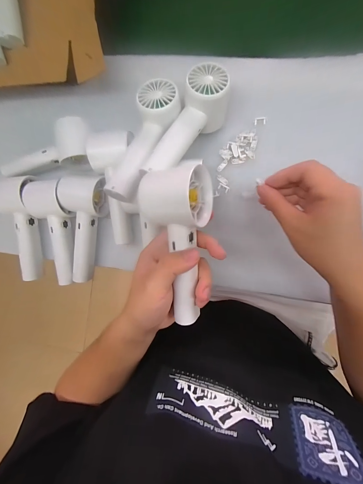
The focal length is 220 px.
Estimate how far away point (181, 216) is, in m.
0.196
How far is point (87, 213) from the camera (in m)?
0.300
